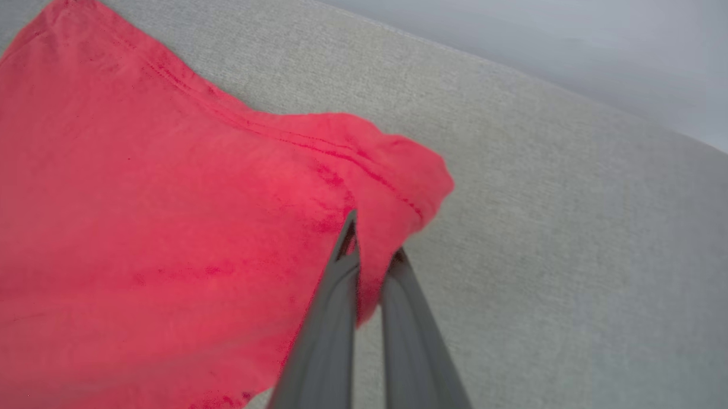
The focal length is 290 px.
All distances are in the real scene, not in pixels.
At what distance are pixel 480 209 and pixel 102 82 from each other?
29.1 cm

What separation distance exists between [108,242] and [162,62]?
136 mm

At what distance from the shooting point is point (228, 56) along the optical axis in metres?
0.218

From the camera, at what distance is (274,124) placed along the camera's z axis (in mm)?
203

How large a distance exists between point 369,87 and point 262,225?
0.128 m

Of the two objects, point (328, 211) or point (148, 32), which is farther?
point (148, 32)

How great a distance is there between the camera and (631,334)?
20.1cm

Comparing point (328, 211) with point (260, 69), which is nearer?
point (328, 211)

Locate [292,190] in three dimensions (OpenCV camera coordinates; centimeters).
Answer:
(-4.6, -0.9, 18.9)

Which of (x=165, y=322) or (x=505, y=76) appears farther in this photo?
(x=505, y=76)

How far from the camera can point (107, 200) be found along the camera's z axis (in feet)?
0.614

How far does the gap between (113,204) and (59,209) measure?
0.110 feet

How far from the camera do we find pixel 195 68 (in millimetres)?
214

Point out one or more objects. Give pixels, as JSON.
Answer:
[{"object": "garment", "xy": [394, 168]}]

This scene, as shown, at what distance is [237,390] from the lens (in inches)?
6.63

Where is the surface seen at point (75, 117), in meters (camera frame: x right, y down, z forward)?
(-0.206, -0.062, 0.197)

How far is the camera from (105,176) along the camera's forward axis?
0.627 feet

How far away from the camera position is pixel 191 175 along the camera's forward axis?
0.642 ft
